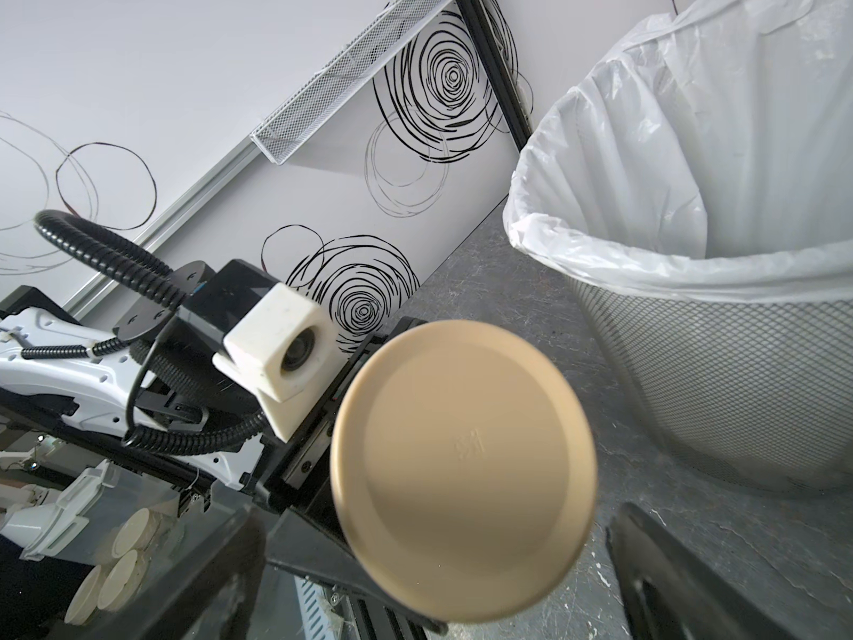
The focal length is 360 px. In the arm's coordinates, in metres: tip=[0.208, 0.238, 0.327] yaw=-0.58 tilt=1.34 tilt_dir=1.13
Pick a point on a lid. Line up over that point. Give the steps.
Lid: at (463, 476)
Going straight down, the gripper lands at: (441, 522)
Gap right in the image: about 0.007 m
Gap up in the image: about 0.009 m
Image right, in the arm's axes = (cos(yaw), sin(yaw)) = (cos(-0.58), sin(-0.58)) = (0.836, -0.548)
Image up, in the arm's axes = (-sin(yaw), cos(yaw)) = (0.548, 0.836)
Move = gap right * image right + gap up * image up = 0.007 * (0.836, -0.548) + 0.009 * (0.548, 0.836) = (0.011, 0.004) m
New position = tip + move = (0.208, 0.238) + (0.011, 0.004) = (0.219, 0.242) m
Length of the move = sqrt(0.011^2 + 0.004^2) = 0.012 m
Lined up before moving (within 0.02 m)? 0.012 < 0.02, so yes
